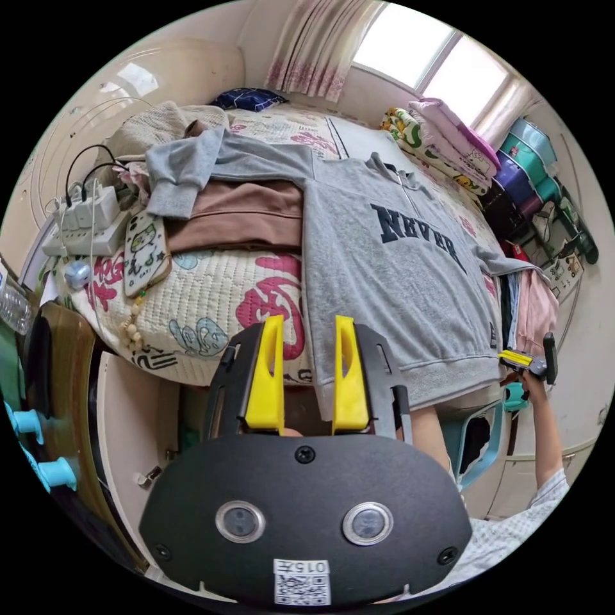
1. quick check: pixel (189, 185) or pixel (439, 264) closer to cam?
pixel (189, 185)
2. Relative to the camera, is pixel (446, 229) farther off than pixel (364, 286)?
yes
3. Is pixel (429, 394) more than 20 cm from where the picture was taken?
yes
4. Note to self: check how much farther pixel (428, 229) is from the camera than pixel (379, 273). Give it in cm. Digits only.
12.8
